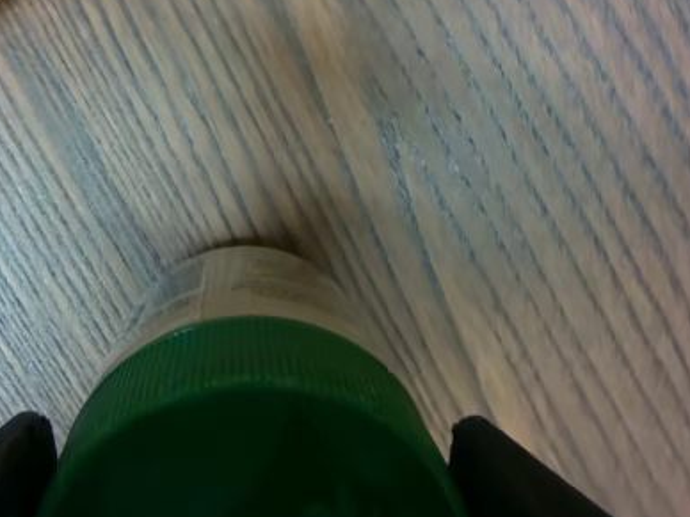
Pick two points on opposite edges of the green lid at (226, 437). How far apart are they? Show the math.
Actual span ≈ 5.1 cm
Endpoints: (68, 437), (429, 437)
Span in the image = 429 - 68 = 361 px
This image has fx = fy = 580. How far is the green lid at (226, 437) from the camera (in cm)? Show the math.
Depth = focal length × actual span / span in the image = 580 × 5.1 / 361 = 8.2 cm
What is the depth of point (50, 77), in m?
0.15
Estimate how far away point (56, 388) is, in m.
0.17
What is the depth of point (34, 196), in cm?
15.9
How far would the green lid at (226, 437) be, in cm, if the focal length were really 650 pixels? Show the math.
Depth = focal length × actual span / span in the image = 650 × 5.1 / 361 = 9.2 cm
